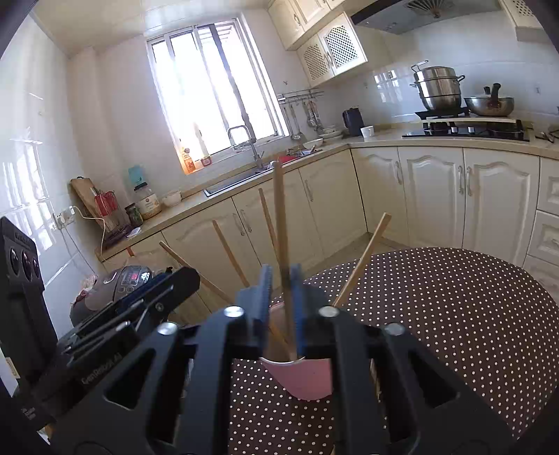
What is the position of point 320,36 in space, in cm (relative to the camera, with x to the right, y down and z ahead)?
(32.3, -149.1, 129.4)

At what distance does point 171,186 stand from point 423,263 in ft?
5.341

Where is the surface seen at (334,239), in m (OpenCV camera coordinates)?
(0.368, 0.143, 1.456)

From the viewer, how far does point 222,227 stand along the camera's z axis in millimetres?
1138

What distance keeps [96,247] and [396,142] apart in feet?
5.886

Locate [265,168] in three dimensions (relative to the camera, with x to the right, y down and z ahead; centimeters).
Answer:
(-10.8, -35.0, 149.6)

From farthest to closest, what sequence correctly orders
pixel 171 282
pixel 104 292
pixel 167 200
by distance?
pixel 167 200 > pixel 104 292 > pixel 171 282

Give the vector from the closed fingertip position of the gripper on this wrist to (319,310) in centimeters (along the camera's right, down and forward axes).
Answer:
(1.3, -0.2, -5.3)

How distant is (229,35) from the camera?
1.533 metres

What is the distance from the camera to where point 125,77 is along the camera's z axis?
3.772 feet

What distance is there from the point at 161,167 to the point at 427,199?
5.854 ft

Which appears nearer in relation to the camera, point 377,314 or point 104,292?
point 377,314

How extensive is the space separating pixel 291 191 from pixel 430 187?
2.610 feet

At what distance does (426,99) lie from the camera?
88.2cm

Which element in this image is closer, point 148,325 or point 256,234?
point 148,325

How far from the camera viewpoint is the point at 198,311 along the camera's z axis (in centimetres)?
115.0

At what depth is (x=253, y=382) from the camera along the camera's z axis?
0.778 ft

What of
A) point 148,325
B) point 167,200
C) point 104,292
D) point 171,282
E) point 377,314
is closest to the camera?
point 148,325

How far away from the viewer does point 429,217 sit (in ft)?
3.336

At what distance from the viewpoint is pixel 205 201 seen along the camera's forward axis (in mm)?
1084

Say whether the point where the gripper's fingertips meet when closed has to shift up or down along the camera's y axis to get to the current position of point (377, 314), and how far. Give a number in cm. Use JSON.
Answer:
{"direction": "down", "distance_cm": 10.9}

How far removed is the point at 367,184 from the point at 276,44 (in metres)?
1.556

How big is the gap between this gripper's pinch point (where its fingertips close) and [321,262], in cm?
138.2

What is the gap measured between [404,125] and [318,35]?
1.032 metres

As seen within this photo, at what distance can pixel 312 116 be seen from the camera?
1826 millimetres

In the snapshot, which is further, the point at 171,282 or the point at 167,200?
the point at 167,200

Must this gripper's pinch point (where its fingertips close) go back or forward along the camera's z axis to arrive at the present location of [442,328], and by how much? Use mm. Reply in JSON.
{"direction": "forward", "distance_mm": 77}
